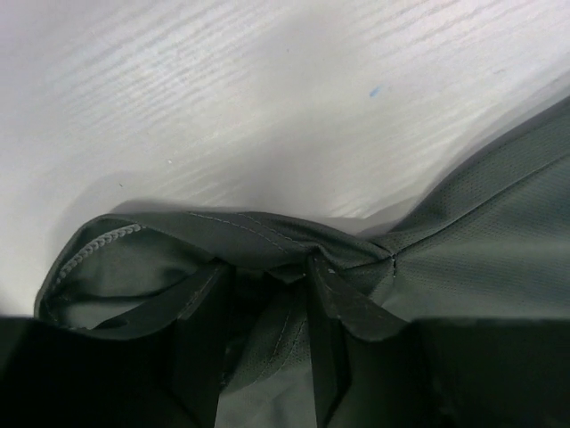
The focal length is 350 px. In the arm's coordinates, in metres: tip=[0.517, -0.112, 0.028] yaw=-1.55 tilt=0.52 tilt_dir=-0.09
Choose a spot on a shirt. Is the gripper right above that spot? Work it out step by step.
Shirt: pixel (500, 240)
Going straight down, the gripper lands at: (268, 259)
Gap right in the image ~ 0.095 m
Gap up in the image ~ 0.012 m
Image right, in the arm's axes = (cos(yaw), sin(yaw)) = (cos(-1.55), sin(-1.55)) = (0.021, -1.000)
Image up, in the arm's axes = (-sin(yaw), cos(yaw)) = (1.000, 0.021)
Move = gap right * image right + gap up * image up = 0.095 * (0.021, -1.000) + 0.012 * (1.000, 0.021) = (0.014, -0.095) m
Goal = tip + move = (0.517, -0.112) + (0.014, -0.095) = (0.531, -0.207) m
Length of the move = sqrt(0.014**2 + (-0.095)**2) = 0.096 m
Lined up (within 0.02 m)? 0.096 >= 0.02, so no
